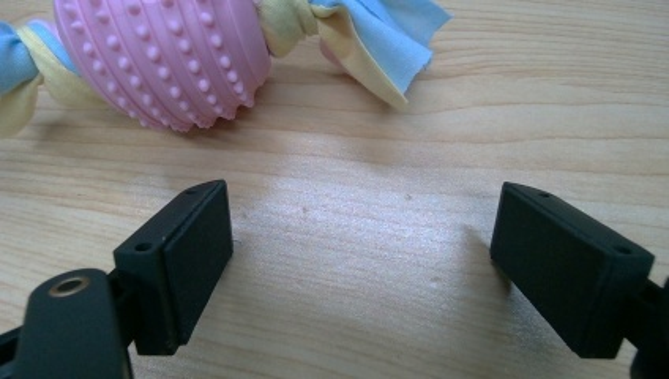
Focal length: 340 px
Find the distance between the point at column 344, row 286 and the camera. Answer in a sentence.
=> The camera's distance to the point at column 344, row 286 comes out to 98mm.
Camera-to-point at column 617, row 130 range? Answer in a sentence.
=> Along the camera's viewing axis, the point at column 617, row 130 is 122mm out.
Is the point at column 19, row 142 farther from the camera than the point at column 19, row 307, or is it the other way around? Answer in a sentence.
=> From the camera's viewpoint, the farther of the point at column 19, row 142 and the point at column 19, row 307 is the point at column 19, row 142.
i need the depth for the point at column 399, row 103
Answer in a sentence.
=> From the lens, the point at column 399, row 103 is about 105mm away.
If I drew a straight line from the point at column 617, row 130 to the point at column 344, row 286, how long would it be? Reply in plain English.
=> Straight-line distance, the point at column 617, row 130 to the point at column 344, row 286: 113mm.
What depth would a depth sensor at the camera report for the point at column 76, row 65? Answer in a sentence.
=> The z-distance from the camera to the point at column 76, row 65 is 89mm.
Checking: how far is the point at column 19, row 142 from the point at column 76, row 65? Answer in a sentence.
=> The direct distance between the point at column 19, row 142 and the point at column 76, row 65 works out to 52mm.
